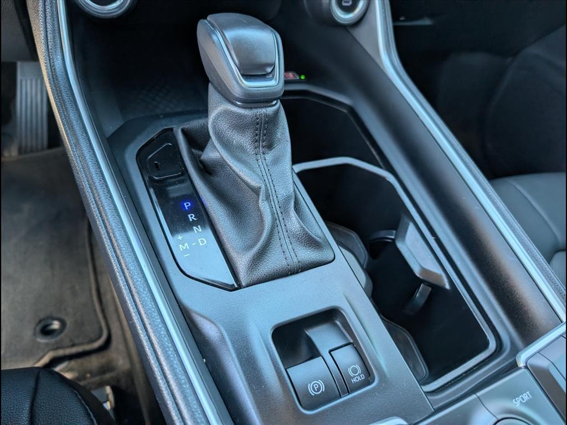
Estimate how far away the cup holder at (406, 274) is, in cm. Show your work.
Opposite edges: (334, 156), (465, 372)
True span ≈ 23.6 cm
Span in pixels = sqrt((465 - 334)^2 + (372 - 156)^2) = 253 px
Focal length ≈ 390 px
Distance from the camera = focal length * true span / span in pixels = 390 * 23.6 / 253 = 36.4 cm
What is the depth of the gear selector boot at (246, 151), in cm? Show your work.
Opposite edges: (210, 14), (275, 279)
True span ≈ 19.6 cm
Span in pixels = sqrt((275 - 210)^2 + (279 - 14)^2) = 273 px
Distance from the camera = focal length * true span / span in pixels = 390 * 19.6 / 273 = 28.0 cm
